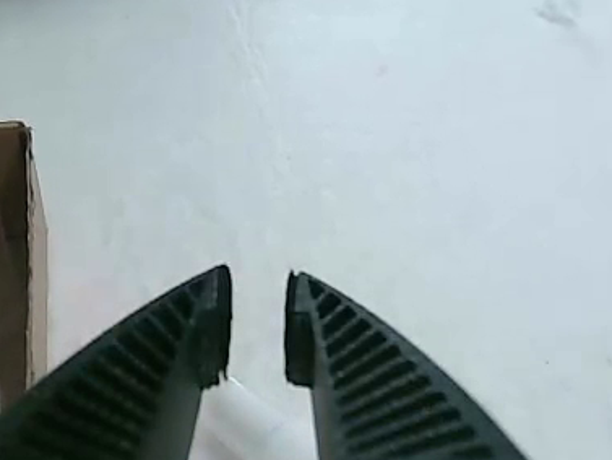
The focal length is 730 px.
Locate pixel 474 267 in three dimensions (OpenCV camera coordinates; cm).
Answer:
(6.9, 1.5, 30.3)

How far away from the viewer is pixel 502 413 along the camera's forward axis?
0.255m

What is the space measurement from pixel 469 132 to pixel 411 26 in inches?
4.13

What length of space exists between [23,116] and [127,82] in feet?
0.183

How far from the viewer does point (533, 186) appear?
0.342 m

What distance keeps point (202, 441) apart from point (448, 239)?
0.441 ft

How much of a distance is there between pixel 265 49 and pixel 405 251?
0.545ft

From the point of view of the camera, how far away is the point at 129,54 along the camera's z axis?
400 millimetres

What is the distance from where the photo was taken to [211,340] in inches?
4.98

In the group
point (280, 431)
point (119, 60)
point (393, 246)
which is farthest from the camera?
point (119, 60)

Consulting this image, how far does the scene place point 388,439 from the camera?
0.094m

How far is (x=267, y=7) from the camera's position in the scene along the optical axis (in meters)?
0.445

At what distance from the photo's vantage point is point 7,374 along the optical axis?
0.810 feet

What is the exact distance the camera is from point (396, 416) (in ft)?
0.321

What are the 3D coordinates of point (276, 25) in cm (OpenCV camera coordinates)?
(-1.7, -12.3, 43.2)

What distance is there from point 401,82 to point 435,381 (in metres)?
0.311

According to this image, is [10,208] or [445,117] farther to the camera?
[445,117]

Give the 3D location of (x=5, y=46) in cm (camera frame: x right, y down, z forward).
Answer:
(-16.7, -10.2, 39.8)

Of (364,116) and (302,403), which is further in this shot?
(364,116)

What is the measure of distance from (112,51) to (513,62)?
0.228 metres

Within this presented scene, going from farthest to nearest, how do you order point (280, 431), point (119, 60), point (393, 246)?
point (119, 60)
point (393, 246)
point (280, 431)

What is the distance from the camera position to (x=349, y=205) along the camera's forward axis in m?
0.324

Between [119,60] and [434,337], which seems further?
[119,60]
